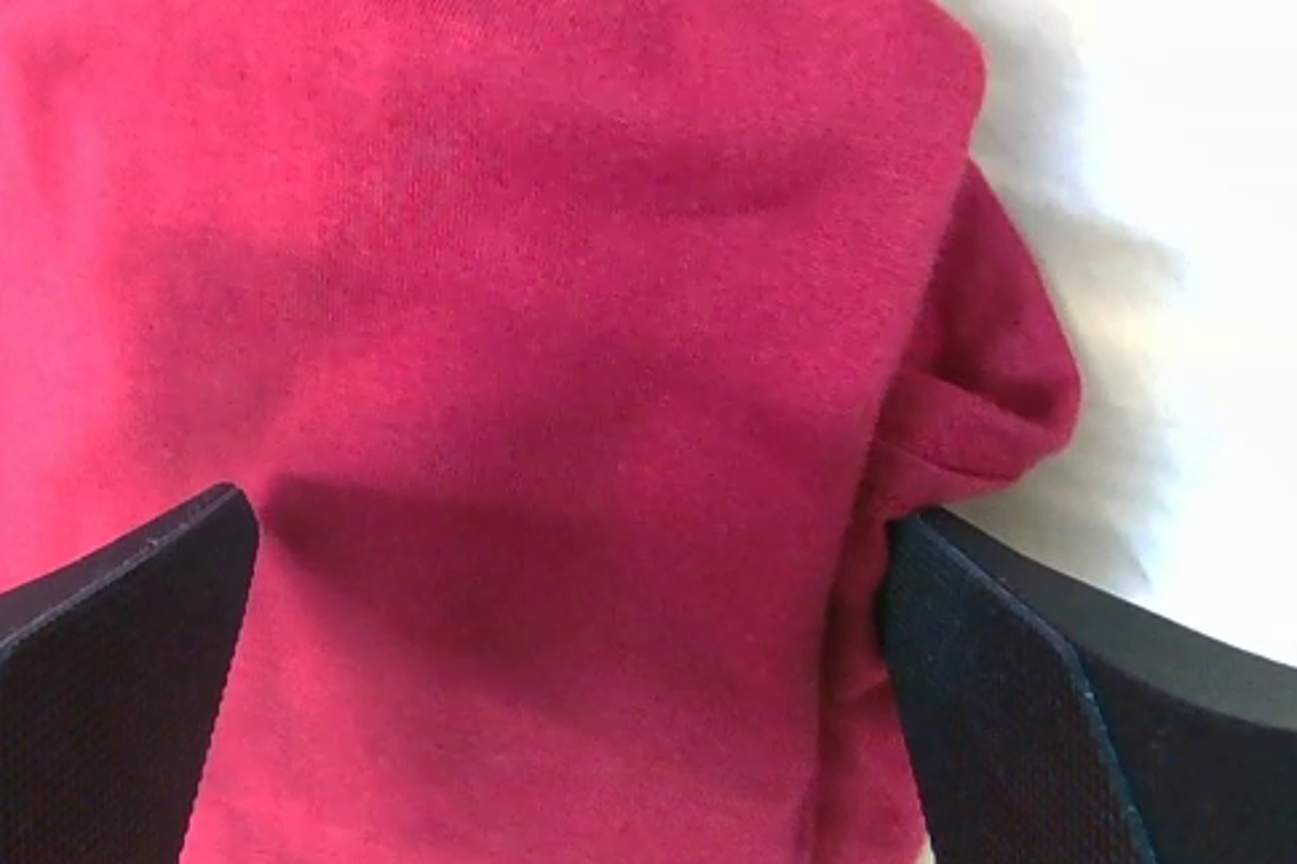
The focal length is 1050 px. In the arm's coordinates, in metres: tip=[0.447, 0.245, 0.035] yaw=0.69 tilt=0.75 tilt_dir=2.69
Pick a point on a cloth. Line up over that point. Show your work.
Cloth: pixel (477, 204)
Where the gripper would land: (550, 508)
Gap right in the image ≈ -0.006 m
Gap up in the image ≈ 0.043 m
Image right, in the arm's axes = (cos(yaw), sin(yaw)) = (cos(0.69), sin(0.69)) = (0.771, 0.637)
Image up, in the arm's axes = (-sin(yaw), cos(yaw)) = (-0.637, 0.771)
Move = gap right · image right + gap up · image up = -0.006 · (0.771, 0.637) + 0.043 · (-0.637, 0.771) = (-0.032, 0.029) m
New position = tip + move = (0.447, 0.245) + (-0.032, 0.029) = (0.415, 0.274) m
Distance to move = √((-0.032)² + 0.029²) = 0.043 m
Lined up already (within 0.02 m)? 0.043 ≥ 0.02, so no
